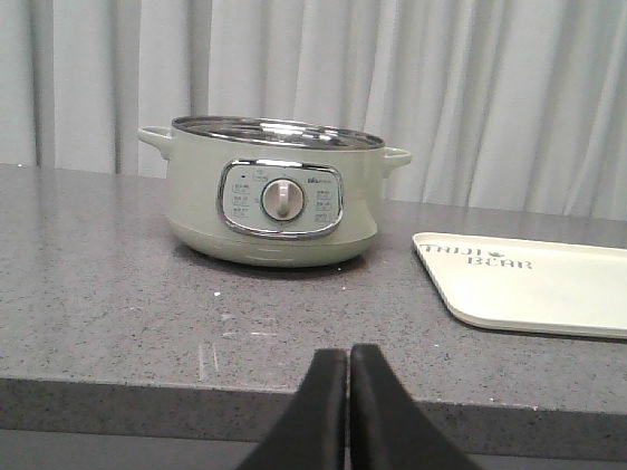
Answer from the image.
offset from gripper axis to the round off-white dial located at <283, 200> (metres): left: 0.05, then down: 0.08
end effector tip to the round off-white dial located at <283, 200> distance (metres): 0.40
